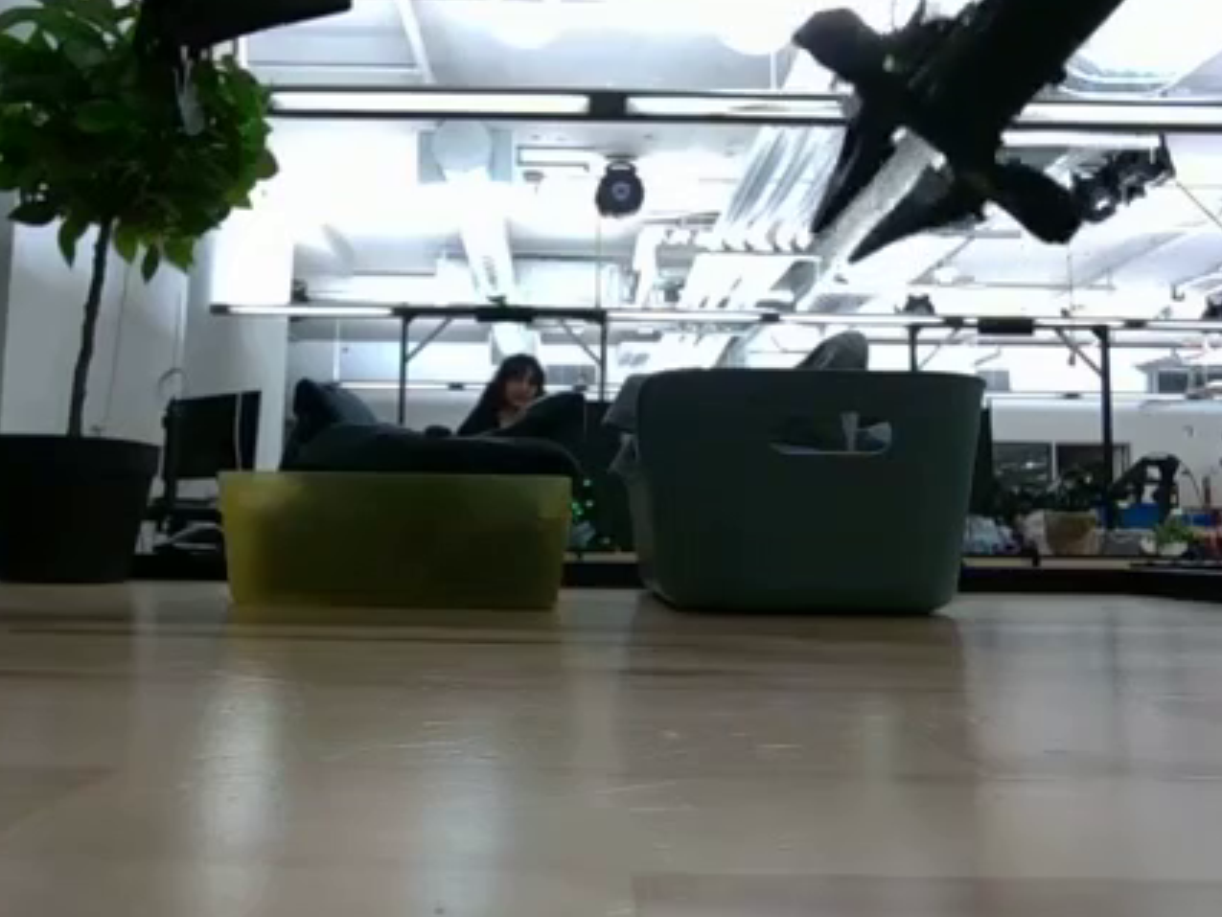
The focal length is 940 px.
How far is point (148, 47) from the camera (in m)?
0.44
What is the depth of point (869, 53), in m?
0.49
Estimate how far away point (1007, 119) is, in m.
0.50
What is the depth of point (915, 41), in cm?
54.0
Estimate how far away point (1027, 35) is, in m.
0.47
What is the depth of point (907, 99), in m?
0.52
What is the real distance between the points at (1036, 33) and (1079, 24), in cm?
2.1
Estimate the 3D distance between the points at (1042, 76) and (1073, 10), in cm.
3.3
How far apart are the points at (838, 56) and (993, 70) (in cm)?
8.0
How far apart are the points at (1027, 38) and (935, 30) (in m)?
0.08
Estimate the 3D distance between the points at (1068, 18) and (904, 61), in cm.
10.6
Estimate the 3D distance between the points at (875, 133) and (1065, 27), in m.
0.10
